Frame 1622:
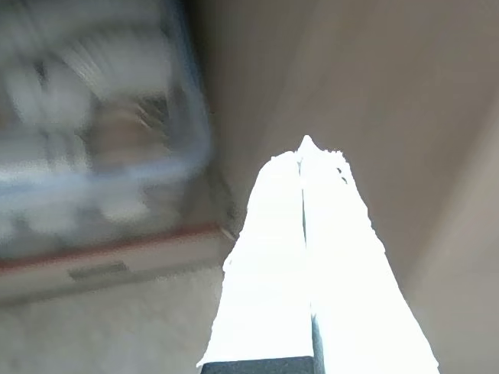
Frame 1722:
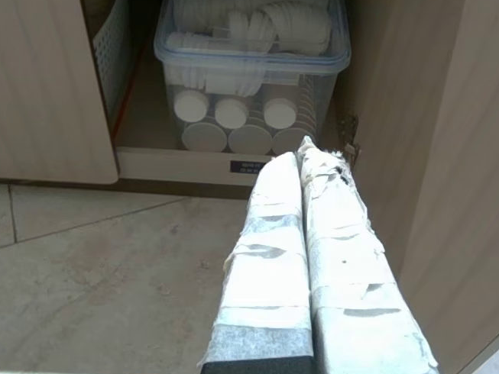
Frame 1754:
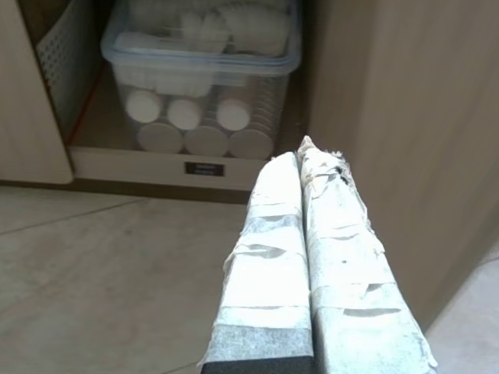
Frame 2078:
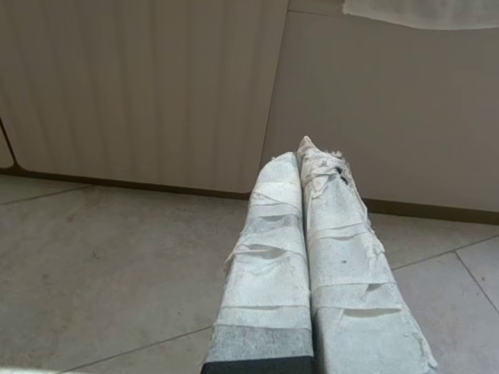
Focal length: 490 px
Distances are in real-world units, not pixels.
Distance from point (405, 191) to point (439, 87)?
About 23.9 cm, straight-line.
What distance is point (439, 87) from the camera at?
Around 70.5 cm.
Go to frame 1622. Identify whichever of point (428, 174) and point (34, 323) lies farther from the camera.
Point (34, 323) is more distant.
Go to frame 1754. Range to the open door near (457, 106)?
About 29.6 cm.
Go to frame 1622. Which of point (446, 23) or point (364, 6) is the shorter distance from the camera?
Closer: point (446, 23)
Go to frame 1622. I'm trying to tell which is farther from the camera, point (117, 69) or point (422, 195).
Point (117, 69), I'd say.
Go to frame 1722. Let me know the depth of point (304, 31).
About 83.9 cm from the camera.
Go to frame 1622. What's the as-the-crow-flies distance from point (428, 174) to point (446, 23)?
roughly 7.0 cm
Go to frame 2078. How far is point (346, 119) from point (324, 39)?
roughly 14.9 cm
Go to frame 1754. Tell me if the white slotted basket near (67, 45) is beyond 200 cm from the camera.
No.
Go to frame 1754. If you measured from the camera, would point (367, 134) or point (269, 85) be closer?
Point (367, 134), by the look of it.
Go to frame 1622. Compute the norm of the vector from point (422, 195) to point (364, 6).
That's roughly 9.7 cm.
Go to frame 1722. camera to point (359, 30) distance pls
Around 78.1 cm.
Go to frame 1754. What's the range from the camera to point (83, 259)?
Its depth is about 85.0 cm.
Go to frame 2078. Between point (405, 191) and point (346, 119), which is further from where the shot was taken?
Point (405, 191), I'd say.
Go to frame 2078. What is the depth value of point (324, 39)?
Its depth is about 65.6 cm.
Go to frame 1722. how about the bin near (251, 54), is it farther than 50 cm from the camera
Yes.
